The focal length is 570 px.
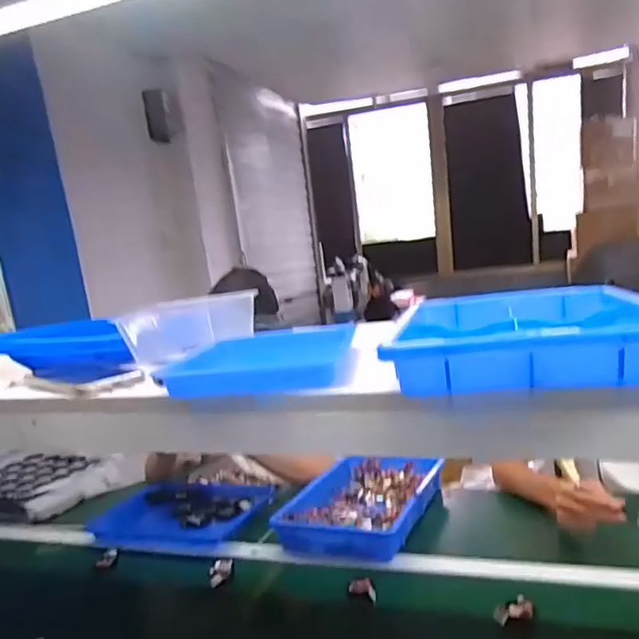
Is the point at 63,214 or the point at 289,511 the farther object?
the point at 63,214

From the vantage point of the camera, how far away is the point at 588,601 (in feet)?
2.374

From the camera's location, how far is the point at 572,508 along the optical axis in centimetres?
85.9

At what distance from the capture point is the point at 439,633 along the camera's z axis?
72.1 cm

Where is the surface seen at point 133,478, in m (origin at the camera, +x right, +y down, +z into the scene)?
(-0.495, 0.430, 1.540)

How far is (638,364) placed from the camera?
37.3 cm

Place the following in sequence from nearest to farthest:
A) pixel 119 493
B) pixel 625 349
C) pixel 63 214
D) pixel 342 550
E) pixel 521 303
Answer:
pixel 625 349 → pixel 521 303 → pixel 342 550 → pixel 119 493 → pixel 63 214

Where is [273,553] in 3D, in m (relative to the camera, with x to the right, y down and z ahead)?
(-0.084, 0.428, 1.009)

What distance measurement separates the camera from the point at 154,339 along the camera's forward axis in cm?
72.7

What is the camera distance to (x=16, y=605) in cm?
133.2

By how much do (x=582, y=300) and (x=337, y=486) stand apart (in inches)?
28.51

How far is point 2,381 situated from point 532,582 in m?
0.721

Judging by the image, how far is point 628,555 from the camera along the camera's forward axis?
1.014m

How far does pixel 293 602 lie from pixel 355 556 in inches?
5.13

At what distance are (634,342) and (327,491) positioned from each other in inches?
34.78

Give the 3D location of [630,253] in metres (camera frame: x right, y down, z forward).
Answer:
(0.529, -0.110, 0.936)

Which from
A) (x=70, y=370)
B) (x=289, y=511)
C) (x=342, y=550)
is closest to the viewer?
(x=70, y=370)

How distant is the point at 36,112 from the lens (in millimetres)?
2189

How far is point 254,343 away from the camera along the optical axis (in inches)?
27.16

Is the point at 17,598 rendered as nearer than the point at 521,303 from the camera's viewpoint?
No

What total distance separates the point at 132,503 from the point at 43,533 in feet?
0.690

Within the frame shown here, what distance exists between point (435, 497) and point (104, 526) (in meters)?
0.681

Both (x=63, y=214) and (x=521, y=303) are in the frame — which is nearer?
(x=521, y=303)
